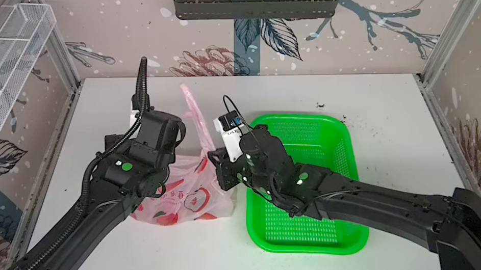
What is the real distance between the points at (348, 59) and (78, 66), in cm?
90.7
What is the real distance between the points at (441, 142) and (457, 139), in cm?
8.3
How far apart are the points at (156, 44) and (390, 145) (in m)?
0.783
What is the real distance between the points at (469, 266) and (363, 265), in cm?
40.5
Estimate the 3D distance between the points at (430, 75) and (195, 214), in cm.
92.1
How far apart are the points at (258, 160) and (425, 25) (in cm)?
82.2
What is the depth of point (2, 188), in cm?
90.6
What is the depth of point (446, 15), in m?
1.106
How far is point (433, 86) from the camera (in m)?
1.279
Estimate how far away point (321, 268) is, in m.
0.849
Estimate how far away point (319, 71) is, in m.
1.272
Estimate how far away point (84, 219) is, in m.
0.485
